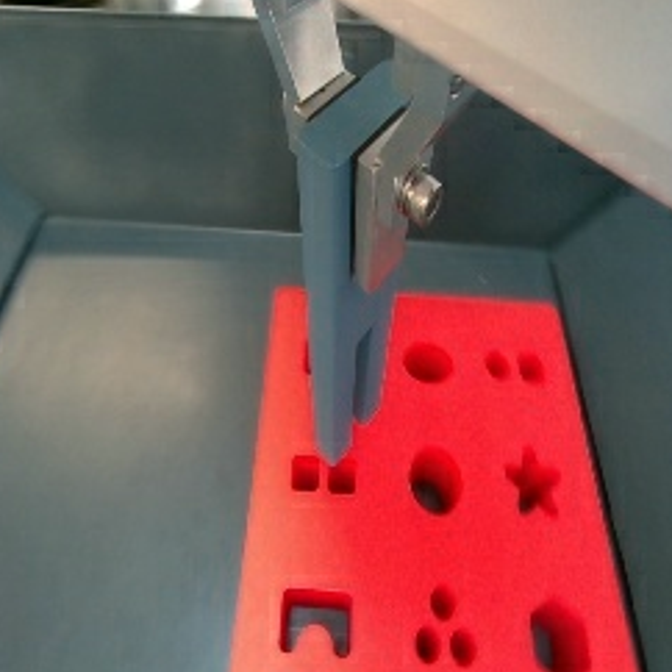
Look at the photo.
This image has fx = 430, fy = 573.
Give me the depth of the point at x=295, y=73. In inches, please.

I'd say 4.7in.

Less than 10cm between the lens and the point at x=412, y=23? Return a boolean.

True

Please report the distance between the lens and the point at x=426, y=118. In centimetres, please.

Looks like 10.7cm.

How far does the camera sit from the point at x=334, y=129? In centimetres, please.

Approximately 11.7cm.

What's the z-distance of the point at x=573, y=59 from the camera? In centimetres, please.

Close to 6.4cm.

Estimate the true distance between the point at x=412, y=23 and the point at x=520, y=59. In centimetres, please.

They're about 2.1cm apart.

